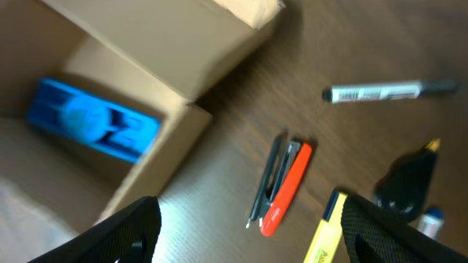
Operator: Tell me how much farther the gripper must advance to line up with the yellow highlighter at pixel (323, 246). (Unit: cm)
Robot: 12 cm
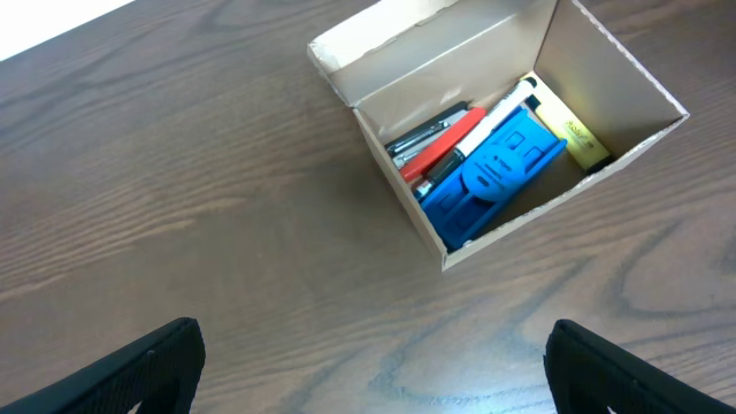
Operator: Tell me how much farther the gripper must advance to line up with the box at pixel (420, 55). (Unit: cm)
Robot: 25 cm
